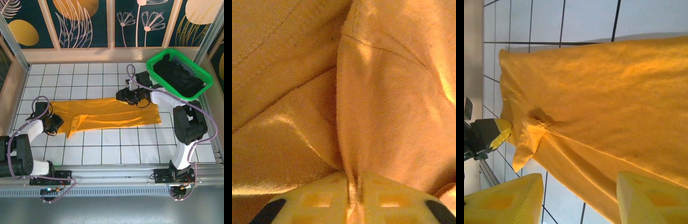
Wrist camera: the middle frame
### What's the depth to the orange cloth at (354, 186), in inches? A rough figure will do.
3 inches.

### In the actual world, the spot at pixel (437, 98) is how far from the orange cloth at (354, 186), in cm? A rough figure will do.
7 centimetres.

